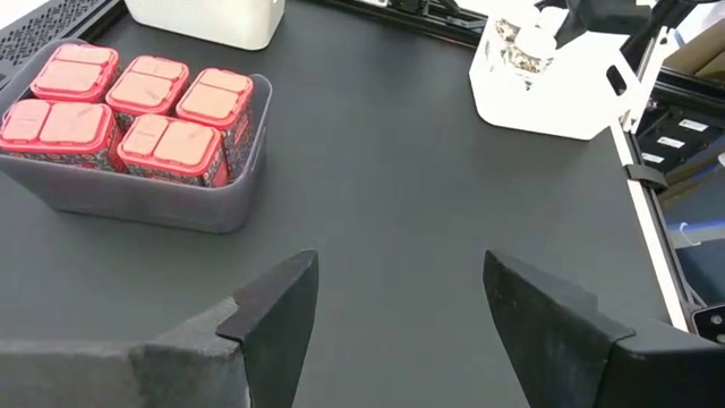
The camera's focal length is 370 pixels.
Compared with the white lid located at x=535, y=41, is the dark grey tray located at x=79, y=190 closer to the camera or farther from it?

closer

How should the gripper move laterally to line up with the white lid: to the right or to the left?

right

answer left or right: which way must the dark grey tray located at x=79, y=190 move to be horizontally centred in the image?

right

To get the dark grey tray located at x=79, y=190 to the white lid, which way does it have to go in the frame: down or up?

up

